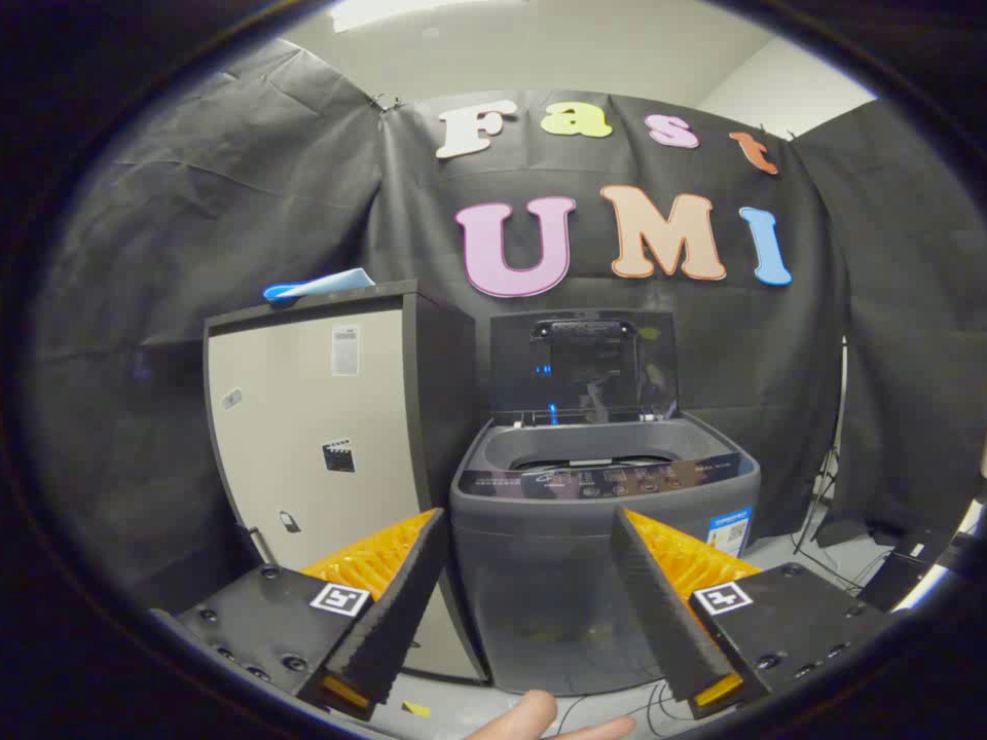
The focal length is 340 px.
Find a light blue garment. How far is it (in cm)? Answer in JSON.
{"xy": [353, 279], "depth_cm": 32.8}
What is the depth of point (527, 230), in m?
0.760
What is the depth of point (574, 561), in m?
0.302
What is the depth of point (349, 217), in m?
0.628
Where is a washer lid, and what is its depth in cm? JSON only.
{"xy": [582, 361], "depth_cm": 59.2}
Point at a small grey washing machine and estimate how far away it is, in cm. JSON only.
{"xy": [586, 448], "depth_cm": 56.7}
